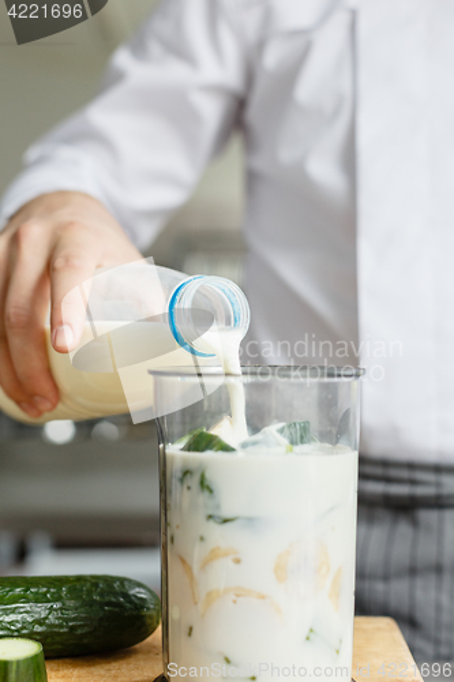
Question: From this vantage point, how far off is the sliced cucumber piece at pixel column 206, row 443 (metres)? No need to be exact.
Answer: 0.54 m from the camera.

